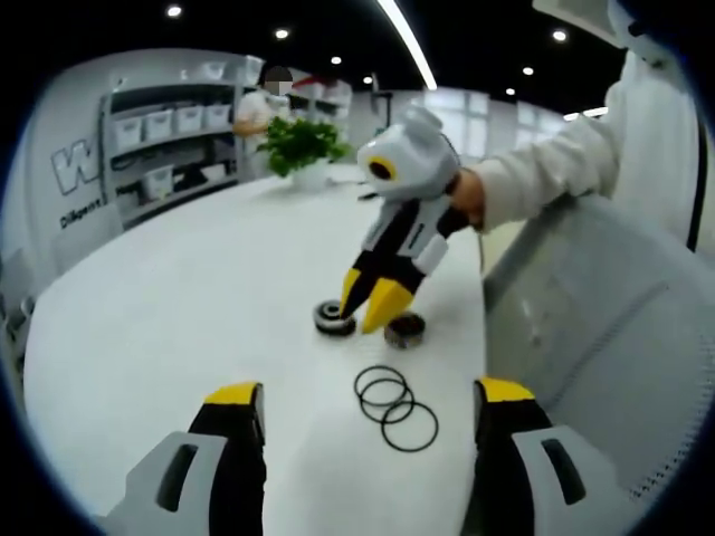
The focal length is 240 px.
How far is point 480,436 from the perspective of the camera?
0.233 feet

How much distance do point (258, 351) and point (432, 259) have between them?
0.604ft

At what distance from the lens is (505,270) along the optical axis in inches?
11.74

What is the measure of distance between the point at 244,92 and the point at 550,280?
293.8 centimetres

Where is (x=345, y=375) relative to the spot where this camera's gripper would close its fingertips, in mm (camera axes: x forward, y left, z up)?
(78, 20, -30)

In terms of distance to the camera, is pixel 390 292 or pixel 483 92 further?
pixel 483 92

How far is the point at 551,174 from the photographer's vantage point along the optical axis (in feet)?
0.607

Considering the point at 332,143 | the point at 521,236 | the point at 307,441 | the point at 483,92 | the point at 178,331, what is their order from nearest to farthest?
the point at 307,441 < the point at 178,331 < the point at 521,236 < the point at 332,143 < the point at 483,92

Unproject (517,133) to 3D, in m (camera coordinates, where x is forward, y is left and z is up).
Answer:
(3.415, -3.079, 2.822)

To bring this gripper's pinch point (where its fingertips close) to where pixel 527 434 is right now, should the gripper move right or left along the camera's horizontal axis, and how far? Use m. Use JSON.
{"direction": "right", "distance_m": 0.052}

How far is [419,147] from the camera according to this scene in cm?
17.2

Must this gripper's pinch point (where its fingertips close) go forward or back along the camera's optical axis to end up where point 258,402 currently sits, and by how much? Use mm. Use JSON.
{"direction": "back", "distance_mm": 28}

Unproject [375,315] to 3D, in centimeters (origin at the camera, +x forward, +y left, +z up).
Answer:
(19.0, -0.9, -3.4)

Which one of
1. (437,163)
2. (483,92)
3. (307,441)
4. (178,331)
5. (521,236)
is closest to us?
(307,441)

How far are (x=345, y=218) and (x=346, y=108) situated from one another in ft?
14.787

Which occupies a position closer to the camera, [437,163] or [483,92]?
[437,163]

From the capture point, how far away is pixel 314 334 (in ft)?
0.772

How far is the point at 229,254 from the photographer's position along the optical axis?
392 mm

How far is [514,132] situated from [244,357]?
5.368m

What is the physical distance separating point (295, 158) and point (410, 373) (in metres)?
0.798

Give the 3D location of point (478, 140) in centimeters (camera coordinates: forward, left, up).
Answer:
(382.0, -228.9, 268.2)

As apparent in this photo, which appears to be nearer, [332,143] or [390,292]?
[390,292]

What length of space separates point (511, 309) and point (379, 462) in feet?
0.749

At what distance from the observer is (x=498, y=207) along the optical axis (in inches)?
8.54

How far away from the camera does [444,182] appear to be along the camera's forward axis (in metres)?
0.184

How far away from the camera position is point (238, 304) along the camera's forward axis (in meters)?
0.270

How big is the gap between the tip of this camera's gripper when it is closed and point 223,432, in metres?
0.078
